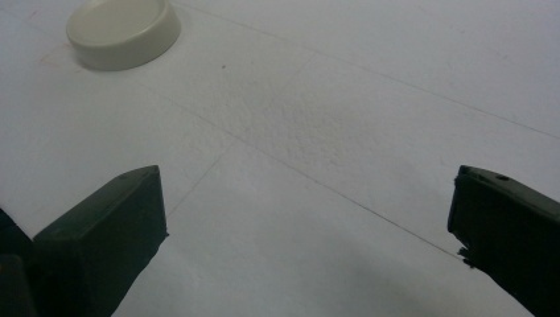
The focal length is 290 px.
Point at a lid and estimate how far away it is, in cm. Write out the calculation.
Pixel: (123, 32)
Edge pixels: (68, 35), (178, 35)
Size in the image = 178 - 68 = 110 px
Real size: about 8.1 cm
Distance from the camera = focal length * real size / size in the image = 290 * 8.1 / 110 = 21.4 cm
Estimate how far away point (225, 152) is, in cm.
17.1
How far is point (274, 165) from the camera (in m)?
0.16
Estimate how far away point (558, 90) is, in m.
0.18
